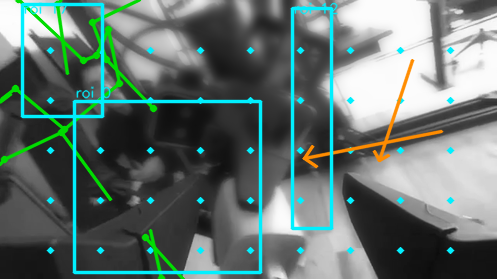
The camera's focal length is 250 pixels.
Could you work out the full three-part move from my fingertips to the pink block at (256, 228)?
9 millimetres to the left, 14 millimetres down and 13 millimetres back.
